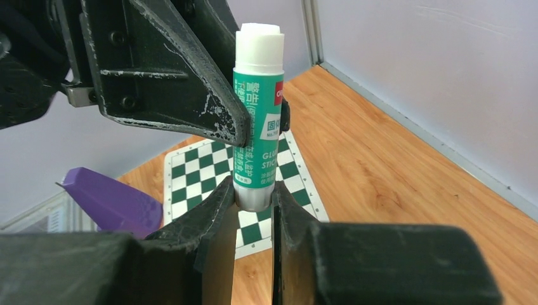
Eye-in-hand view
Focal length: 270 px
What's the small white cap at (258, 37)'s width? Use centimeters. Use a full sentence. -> The physical width of the small white cap at (258, 37) comes out to 1.7 cm.
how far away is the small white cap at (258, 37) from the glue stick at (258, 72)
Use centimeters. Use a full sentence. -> The straight-line distance between the glue stick at (258, 72) and the small white cap at (258, 37) is 1.2 cm.
